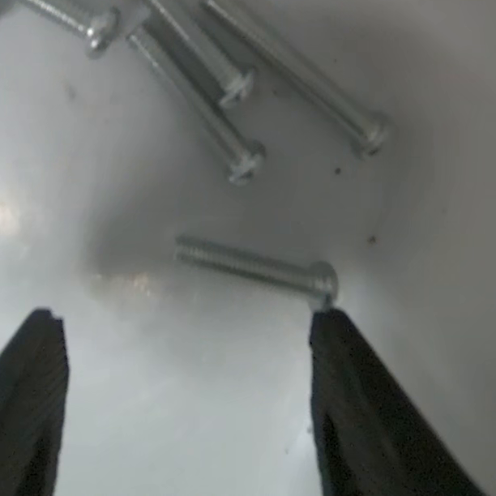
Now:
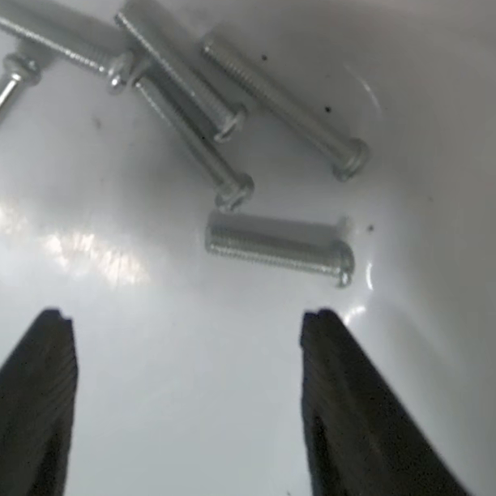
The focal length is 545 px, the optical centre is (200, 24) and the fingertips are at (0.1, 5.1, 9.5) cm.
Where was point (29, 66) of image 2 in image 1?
out of view
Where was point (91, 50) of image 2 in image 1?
[70, 5]
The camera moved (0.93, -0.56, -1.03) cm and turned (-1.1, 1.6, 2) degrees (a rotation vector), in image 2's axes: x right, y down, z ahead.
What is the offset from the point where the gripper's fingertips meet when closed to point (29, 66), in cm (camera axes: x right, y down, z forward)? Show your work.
Same point in image 1: out of view, so can't triangulate
Estimated depth ≈ 10.8 cm
Right of the camera = (x − centre x) × depth ÷ focal length = (29 − 200) × 10.8 ÷ 545 = -3.4 cm
Down from the camera = (y − centre y) × depth ÷ focal length = (66 − 24) × 10.8 ÷ 545 = 0.8 cm
From the fingertips = (right, down, depth) − fingertips = (-3.4, 0.8, 10.8) − (0.1, 5.1, 9.5) = (-3.5, -4.3, 1.3) cm
Between the fingers? no
